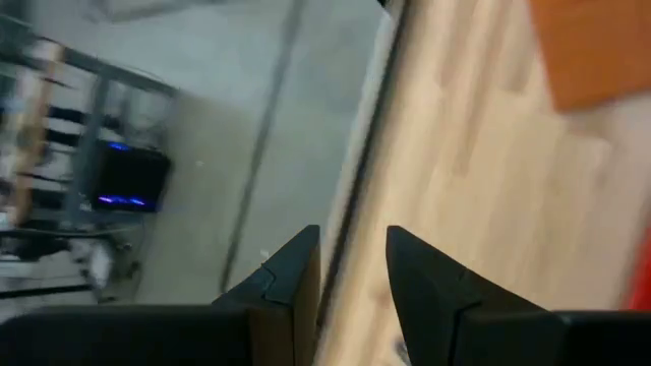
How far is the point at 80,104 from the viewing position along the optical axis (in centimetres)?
299.9

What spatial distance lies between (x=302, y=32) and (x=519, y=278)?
6.108 feet

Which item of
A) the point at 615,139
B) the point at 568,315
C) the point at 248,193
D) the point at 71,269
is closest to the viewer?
the point at 568,315

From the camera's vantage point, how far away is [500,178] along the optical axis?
40.9 cm

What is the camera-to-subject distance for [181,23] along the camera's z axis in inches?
112.25

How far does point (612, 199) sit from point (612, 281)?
0.084 meters

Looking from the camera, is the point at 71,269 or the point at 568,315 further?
the point at 71,269

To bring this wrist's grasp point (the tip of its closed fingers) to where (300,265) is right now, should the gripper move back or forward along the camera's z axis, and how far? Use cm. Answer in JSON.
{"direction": "back", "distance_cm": 3.4}

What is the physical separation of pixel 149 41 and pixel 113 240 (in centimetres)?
193.6

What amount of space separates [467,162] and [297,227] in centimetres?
136.5

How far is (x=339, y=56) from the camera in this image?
5.606ft

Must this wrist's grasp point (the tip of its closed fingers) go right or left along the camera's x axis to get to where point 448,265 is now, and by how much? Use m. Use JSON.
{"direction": "right", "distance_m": 0.018}

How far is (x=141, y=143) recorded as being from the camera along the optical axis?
2.739 m

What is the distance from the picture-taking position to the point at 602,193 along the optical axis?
0.347 metres

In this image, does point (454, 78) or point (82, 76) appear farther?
point (82, 76)

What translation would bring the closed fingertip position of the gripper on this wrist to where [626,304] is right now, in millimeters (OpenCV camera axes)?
(287, 99, 215)

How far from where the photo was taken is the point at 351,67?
1.647 m

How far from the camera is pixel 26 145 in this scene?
2.223 metres

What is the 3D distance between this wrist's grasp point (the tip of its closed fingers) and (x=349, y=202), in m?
0.421

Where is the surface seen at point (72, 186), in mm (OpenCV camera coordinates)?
(-1912, 5, 2443)

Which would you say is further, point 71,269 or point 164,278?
point 71,269

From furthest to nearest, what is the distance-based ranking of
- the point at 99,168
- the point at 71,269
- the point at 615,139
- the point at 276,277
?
the point at 71,269
the point at 99,168
the point at 615,139
the point at 276,277

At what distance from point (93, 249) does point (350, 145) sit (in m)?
2.725

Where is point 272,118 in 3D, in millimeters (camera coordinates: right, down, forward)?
(-333, -404, 1973)

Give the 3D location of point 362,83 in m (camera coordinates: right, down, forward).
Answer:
(0.169, -0.494, 1.592)

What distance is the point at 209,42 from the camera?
254.5 cm

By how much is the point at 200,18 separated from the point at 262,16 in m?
0.826
